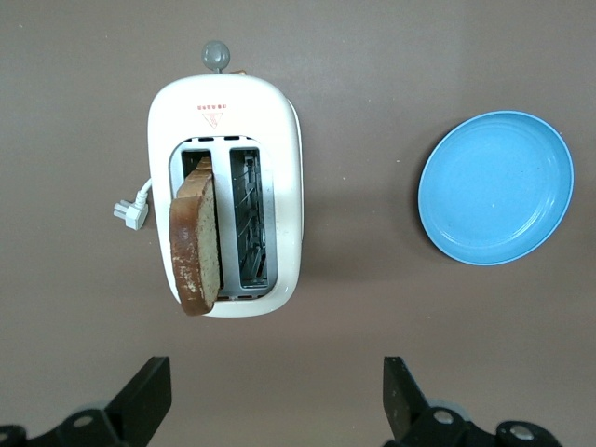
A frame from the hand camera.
The blue plate is roughly 19.8cm across.
The camera is separated from the blue plate by 47.4cm.
